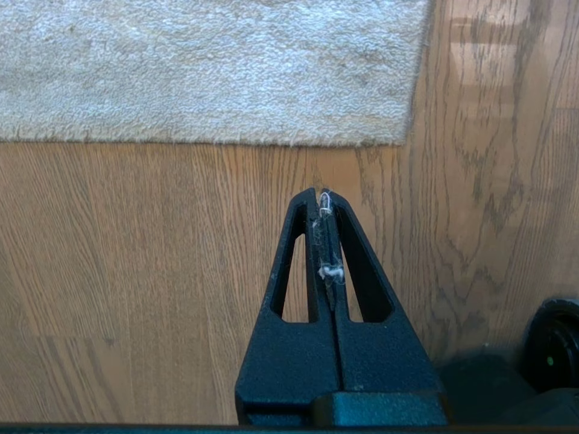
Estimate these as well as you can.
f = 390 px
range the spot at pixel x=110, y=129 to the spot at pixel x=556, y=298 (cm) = 58.1
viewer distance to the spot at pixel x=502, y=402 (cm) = 43.8
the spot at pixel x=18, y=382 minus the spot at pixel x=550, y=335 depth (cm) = 14.4
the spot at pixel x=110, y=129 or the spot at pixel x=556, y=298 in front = spot at pixel x=110, y=129
